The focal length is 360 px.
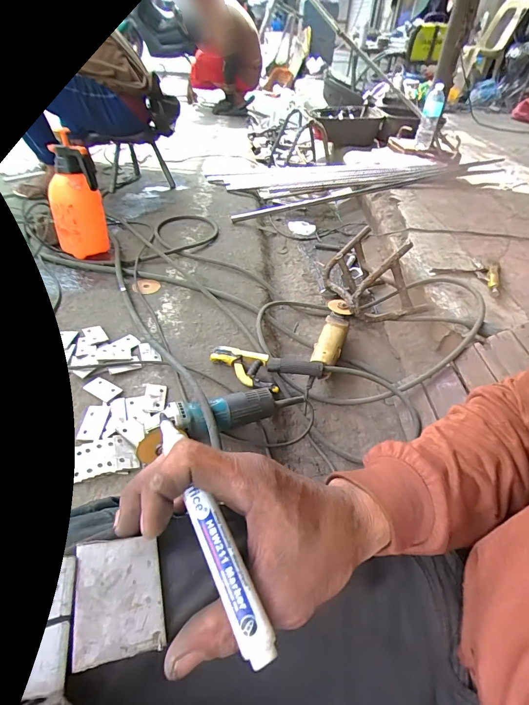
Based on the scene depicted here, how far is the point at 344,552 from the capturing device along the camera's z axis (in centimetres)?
19.8

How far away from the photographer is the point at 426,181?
1612 millimetres

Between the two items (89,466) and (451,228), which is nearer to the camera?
(89,466)

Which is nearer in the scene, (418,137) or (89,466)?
(89,466)

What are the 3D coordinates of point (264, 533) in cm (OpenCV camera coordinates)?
(0.0, 9.4, 18.7)

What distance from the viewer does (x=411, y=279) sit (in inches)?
44.14

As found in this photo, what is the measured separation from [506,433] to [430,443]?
0.058 m

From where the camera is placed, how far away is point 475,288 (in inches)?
37.69

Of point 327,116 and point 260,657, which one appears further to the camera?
point 327,116

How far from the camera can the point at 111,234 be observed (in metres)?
1.180

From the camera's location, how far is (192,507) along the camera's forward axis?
0.188 metres

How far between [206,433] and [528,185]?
1938 mm

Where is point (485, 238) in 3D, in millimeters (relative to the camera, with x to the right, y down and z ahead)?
(751, -388, 1235)

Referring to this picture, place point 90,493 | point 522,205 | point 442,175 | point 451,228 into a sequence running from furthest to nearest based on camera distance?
point 442,175, point 522,205, point 451,228, point 90,493

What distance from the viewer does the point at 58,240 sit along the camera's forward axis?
1.077 metres

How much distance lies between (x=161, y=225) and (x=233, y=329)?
59.5cm

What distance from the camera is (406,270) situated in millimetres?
1133

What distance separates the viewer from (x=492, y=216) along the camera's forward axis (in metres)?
1.403

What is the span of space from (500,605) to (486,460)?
0.098 m

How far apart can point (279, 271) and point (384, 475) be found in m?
1.079

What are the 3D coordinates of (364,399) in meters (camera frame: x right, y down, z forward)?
(0.225, 0.105, 0.818)

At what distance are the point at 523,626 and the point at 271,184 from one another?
5.412 feet

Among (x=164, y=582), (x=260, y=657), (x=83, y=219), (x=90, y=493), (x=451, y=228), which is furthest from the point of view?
(x=451, y=228)
